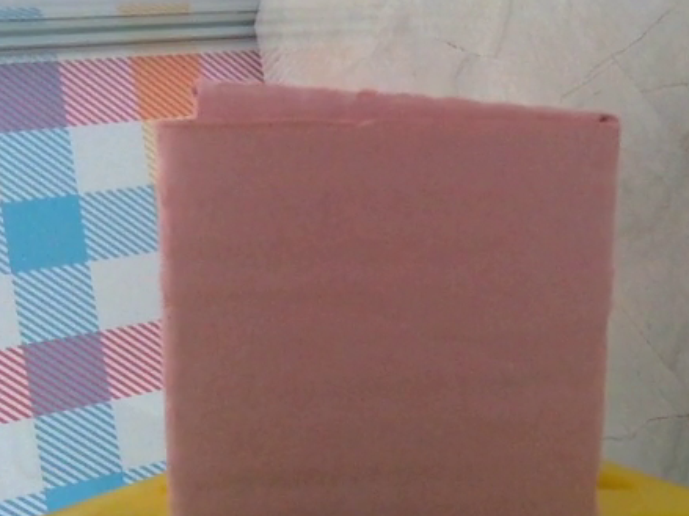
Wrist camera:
Question: Distance of the spot at pixel (319,52) from the lens?
A. 53.3 cm B. 97.8 cm
Answer: A. 53.3 cm

Question: what depth is the spot at pixel (134,328) at
A. 128.3 cm B. 79.2 cm
Answer: B. 79.2 cm

Question: Distance from camera to the spot at pixel (54,301): does it exceed 60 cm?
A. No B. Yes
Answer: B. Yes

Question: Checking: how far is the spot at pixel (165,65) from my camera right now?
A. 135.7 cm B. 220.5 cm C. 83.6 cm
Answer: C. 83.6 cm

Question: How distant is the spot at pixel (338,424) from the spot at pixel (545,50)?
A. 21.0 cm B. 40.6 cm
Answer: A. 21.0 cm

Question: i need the depth for the spot at pixel (545,50)
A. 22.9 cm B. 13.2 cm C. 4.4 cm D. 7.6 cm
Answer: A. 22.9 cm

Question: which one closer to camera, the spot at pixel (338,424) or the spot at pixel (209,41)?
A. the spot at pixel (338,424) B. the spot at pixel (209,41)
Answer: A. the spot at pixel (338,424)

